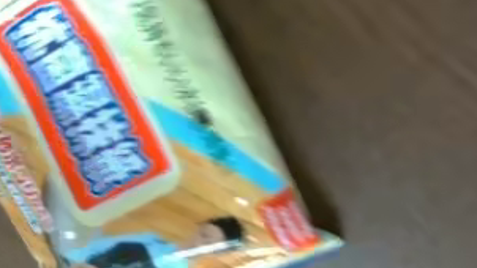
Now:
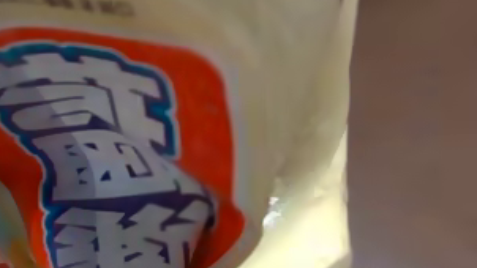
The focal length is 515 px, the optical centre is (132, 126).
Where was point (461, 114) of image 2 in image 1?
out of view
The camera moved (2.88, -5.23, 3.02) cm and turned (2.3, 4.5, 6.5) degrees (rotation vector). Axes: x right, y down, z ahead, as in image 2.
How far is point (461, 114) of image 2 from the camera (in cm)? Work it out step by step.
Same point in image 1: out of view, so can't triangulate
Estimated depth ≈ 17.9 cm
